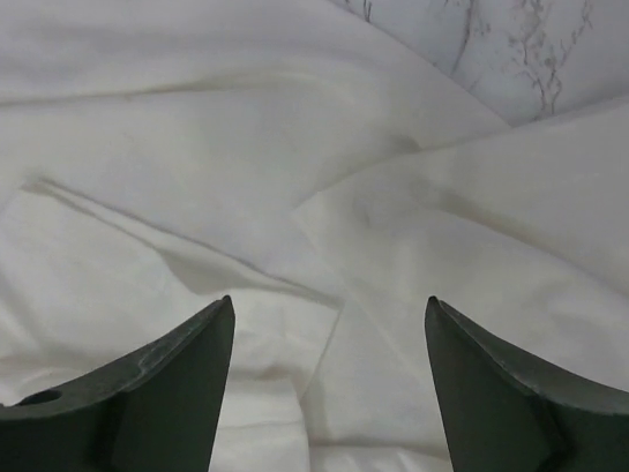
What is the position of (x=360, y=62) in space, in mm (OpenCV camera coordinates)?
(20, -76, 199)

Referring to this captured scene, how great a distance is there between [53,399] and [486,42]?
19.5 cm

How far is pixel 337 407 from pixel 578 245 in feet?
0.474

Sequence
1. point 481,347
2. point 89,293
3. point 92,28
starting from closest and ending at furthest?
point 481,347 → point 92,28 → point 89,293

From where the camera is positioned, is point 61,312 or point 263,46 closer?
point 263,46

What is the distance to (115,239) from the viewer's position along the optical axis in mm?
239

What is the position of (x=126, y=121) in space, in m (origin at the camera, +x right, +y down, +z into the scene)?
(-0.091, -0.055, 0.224)

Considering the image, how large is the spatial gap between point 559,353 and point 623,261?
5.2cm

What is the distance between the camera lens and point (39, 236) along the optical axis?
24.7 centimetres

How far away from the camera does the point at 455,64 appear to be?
0.192 metres

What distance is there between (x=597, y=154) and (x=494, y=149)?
43 mm

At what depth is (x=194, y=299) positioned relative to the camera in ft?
0.783

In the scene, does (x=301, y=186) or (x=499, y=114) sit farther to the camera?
(x=301, y=186)

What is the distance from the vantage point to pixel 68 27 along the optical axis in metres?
0.218

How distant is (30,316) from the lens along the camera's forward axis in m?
0.260

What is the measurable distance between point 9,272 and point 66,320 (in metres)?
0.040

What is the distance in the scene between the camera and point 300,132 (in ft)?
0.688

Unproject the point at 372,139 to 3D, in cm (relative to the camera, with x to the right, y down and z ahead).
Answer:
(2.6, -4.4, 20.5)

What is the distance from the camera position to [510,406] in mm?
76

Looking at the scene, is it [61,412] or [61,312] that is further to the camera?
[61,312]

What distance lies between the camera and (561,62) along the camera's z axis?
0.184m

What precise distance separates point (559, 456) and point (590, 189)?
6.61 inches

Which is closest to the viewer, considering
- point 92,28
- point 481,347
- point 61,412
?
point 61,412
